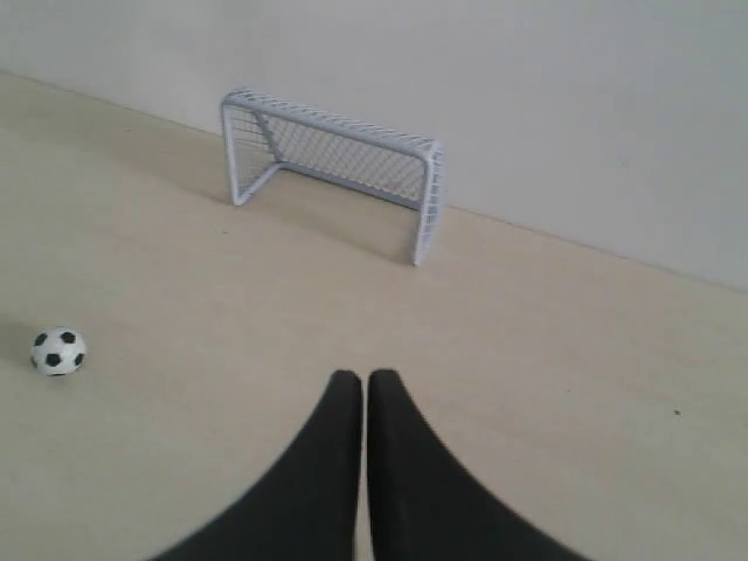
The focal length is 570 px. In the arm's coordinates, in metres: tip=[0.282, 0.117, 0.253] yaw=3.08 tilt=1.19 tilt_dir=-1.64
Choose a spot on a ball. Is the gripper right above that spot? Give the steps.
Ball: at (59, 350)
Spot straight below the gripper: below the picture
Gap right in the picture ≈ -0.204 m
Gap up in the picture ≈ 0.188 m
Picture right, in the arm's axes = (cos(yaw), sin(yaw)) = (cos(3.08), sin(3.08)) = (-0.998, 0.062)
Picture up, in the arm's axes = (-sin(yaw), cos(yaw)) = (-0.062, -0.998)
Move = gap right × picture right + gap up × picture up = -0.204 × (-0.998, 0.062) + 0.188 × (-0.062, -0.998) = (0.192, -0.200) m
New position = tip + move = (0.282, 0.117) + (0.192, -0.200) = (0.474, -0.083) m
Distance to move = √(0.192² + (-0.200)²) = 0.277 m
Lined up (within 0.02 m)? 0.277 ≥ 0.02, so no
